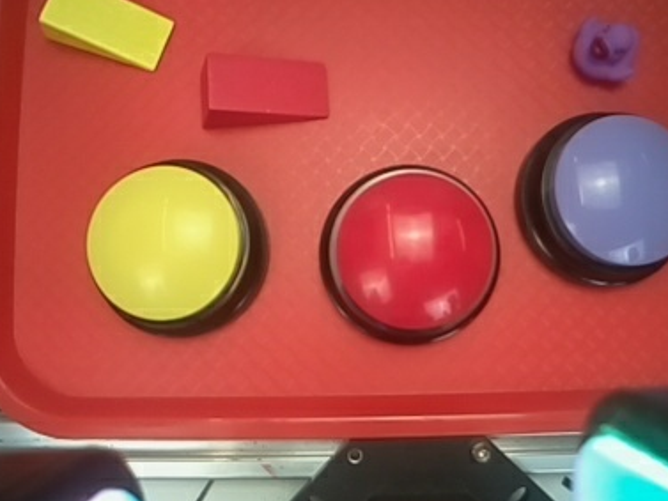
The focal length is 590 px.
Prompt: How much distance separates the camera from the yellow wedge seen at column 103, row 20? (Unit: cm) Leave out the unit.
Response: 29.6

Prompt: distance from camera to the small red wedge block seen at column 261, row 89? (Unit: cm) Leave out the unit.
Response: 28.6

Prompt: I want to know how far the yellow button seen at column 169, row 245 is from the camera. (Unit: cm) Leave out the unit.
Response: 26.1

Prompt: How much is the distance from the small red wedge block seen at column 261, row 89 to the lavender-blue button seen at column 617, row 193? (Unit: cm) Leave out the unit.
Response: 17.4

